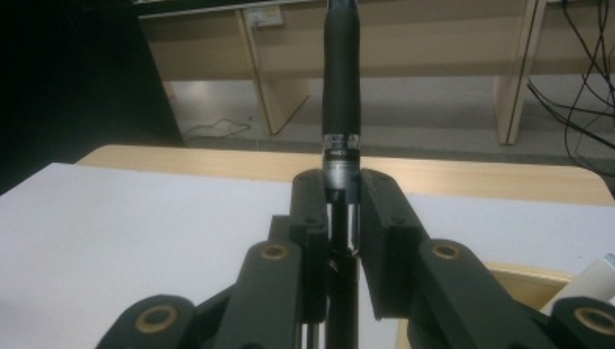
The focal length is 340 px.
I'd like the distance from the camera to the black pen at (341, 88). I'd say 0.090 meters.
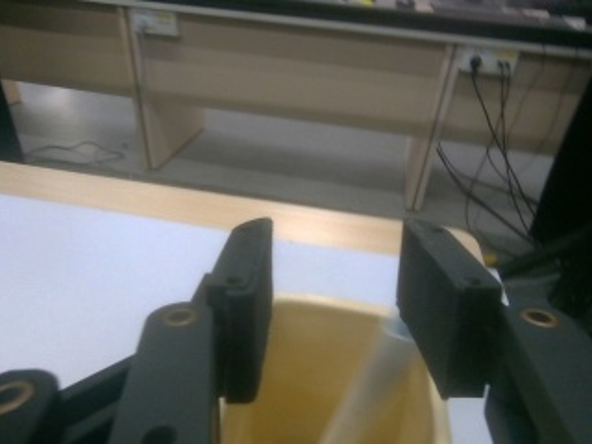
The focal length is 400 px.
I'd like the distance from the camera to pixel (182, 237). I'd say 0.396 meters.
